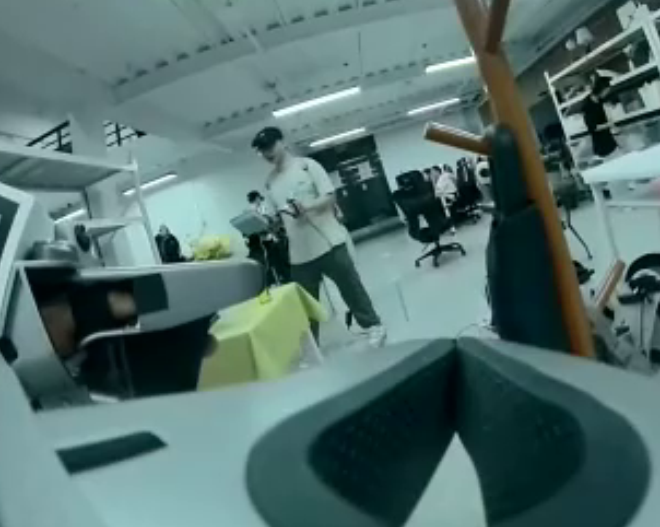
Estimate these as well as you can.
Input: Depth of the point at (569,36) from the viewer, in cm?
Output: Approximately 281.1 cm
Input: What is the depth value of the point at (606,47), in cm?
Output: Approximately 195.8 cm
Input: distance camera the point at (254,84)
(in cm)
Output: Approximately 381.9 cm
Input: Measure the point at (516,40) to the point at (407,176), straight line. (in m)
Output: Approximately 2.806 m
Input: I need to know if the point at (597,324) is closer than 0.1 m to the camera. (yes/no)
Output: No
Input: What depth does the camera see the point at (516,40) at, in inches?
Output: Approximately 136.0 in
